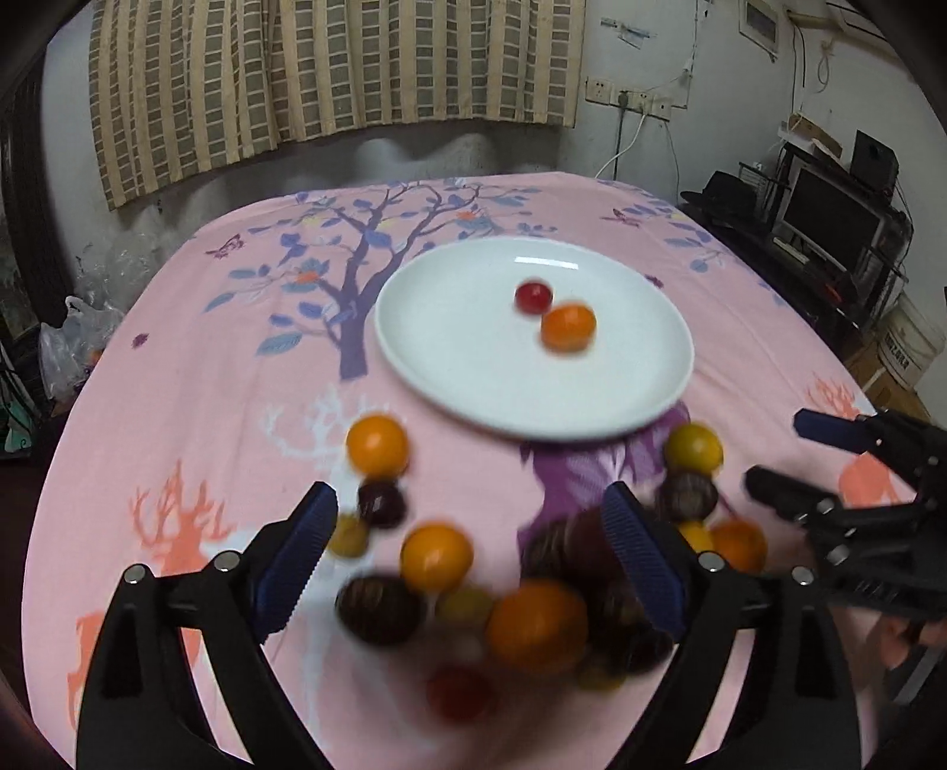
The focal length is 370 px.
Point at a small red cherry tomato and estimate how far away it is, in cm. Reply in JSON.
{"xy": [532, 295], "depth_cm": 29.6}
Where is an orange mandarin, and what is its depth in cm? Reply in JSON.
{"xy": [567, 327], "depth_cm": 26.2}
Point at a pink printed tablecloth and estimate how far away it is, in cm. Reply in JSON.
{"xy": [177, 385], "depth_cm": 24.6}
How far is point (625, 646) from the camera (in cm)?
12.0
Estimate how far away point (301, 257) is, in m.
0.394
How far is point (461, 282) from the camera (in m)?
0.339
